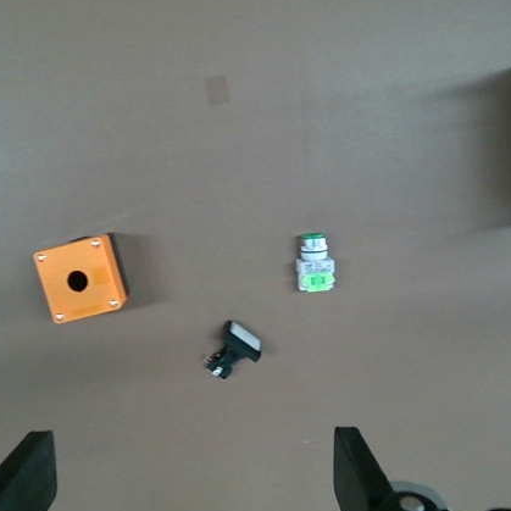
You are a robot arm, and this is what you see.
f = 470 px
Input: How far apart sideways are the gripper tips and the small black switch at pixel 235,348, and in what direction in cm?
Output: 2.0 cm right
Input: Is the gripper lined up with the green cap at pixel 314,264 to within 5 cm? (Y/N)
Output: N
Input: Along the gripper's forward direction, how far do the fingertips have left to the small black switch at pixel 235,348 in cm?
Output: 36.4 cm
Input: How much does the wrist need to advance for the fingertips to be even with the green cap at pixel 314,264 in cm?
Output: 36.7 cm
